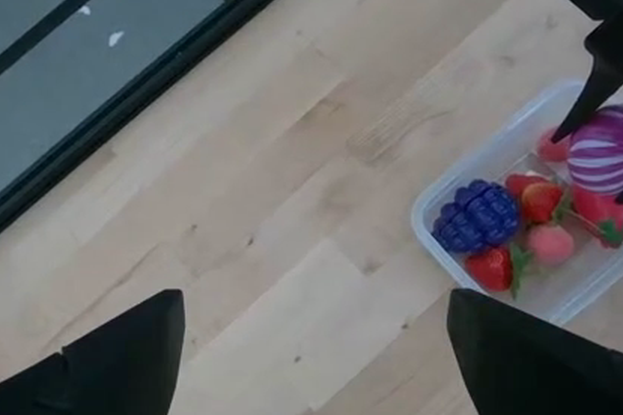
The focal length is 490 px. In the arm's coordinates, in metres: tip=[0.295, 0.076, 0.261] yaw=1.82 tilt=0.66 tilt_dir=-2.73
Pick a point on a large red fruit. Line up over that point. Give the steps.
Large red fruit: at (611, 218)
Spot straight below the gripper: (335, 360)
Error right in the picture ≈ 0.189 m
Error up in the picture ≈ 0.088 m
Picture right, in the arm's axes = (cos(yaw), sin(yaw)) = (cos(1.82), sin(1.82)) = (-0.247, 0.969)
Picture up, in the arm's axes = (-sin(yaw), cos(yaw)) = (-0.969, -0.247)
Move = error right · picture right + error up · picture up = 0.189 · (-0.247, 0.969) + 0.088 · (-0.969, -0.247) = (-0.132, 0.161) m
New position = tip + move = (0.295, 0.076) + (-0.132, 0.161) = (0.163, 0.237) m
Distance to move = √((-0.132)² + 0.161²) = 0.208 m
Lined up before the move (within 0.02 m)? 0.208 ≥ 0.02, so no
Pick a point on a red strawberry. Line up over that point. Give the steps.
Red strawberry: at (540, 196)
Spot straight below the gripper: (335, 360)
Error right in the picture ≈ 0.147 m
Error up in the picture ≈ 0.107 m
Picture right, in the arm's axes = (cos(yaw), sin(yaw)) = (cos(1.82), sin(1.82)) = (-0.247, 0.969)
Picture up, in the arm's axes = (-sin(yaw), cos(yaw)) = (-0.969, -0.247)
Move = error right · picture right + error up · picture up = 0.147 · (-0.247, 0.969) + 0.107 · (-0.969, -0.247) = (-0.140, 0.116) m
New position = tip + move = (0.295, 0.076) + (-0.140, 0.116) = (0.155, 0.192) m
Distance to move = √((-0.140)² + 0.116²) = 0.182 m
Lined up before the move (within 0.02 m)? 0.182 ≥ 0.02, so no
